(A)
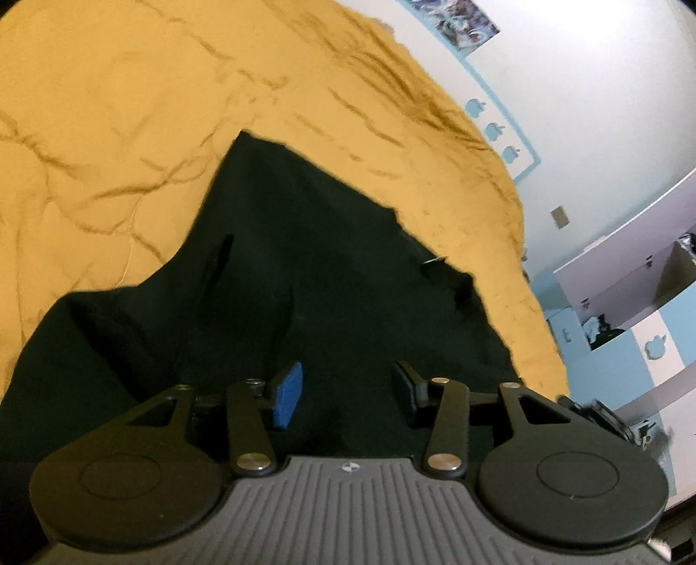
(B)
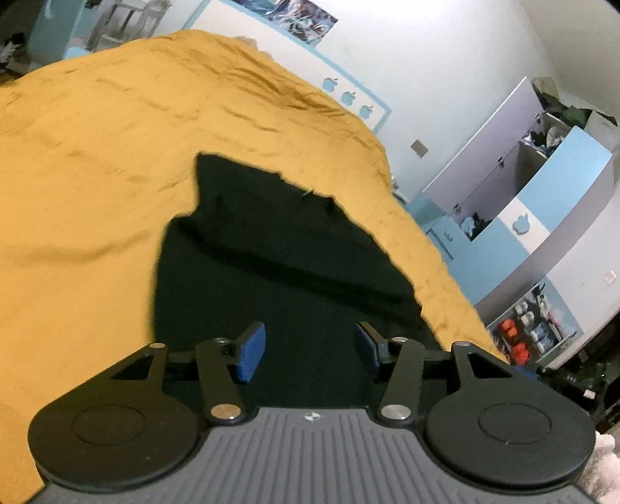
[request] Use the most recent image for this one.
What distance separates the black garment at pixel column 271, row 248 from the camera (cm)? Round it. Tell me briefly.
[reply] I'd estimate 43 cm.
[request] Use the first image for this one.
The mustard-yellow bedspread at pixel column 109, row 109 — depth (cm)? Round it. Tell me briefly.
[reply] 16 cm or so.
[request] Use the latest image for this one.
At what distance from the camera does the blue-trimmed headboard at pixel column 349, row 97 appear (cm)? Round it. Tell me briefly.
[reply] I'd estimate 183 cm.
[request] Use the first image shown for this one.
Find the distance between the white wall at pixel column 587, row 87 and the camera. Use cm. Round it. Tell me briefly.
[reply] Around 124 cm.
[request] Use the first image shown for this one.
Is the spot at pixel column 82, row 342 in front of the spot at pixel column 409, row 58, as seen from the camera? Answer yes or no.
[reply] yes
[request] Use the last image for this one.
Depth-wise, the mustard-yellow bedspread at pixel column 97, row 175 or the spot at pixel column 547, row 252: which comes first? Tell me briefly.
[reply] The mustard-yellow bedspread at pixel column 97, row 175 is nearer.
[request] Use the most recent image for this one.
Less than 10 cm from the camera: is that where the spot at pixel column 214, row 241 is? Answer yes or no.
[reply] no
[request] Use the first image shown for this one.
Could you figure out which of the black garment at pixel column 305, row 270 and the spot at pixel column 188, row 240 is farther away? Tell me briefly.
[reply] My answer is the black garment at pixel column 305, row 270.
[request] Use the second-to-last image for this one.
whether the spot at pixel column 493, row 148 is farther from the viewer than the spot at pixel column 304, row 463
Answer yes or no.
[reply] yes
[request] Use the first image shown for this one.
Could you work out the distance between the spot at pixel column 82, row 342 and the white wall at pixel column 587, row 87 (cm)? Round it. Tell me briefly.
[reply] 230 cm
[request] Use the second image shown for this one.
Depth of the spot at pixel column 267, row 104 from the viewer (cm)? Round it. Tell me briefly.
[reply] Close to 128 cm.
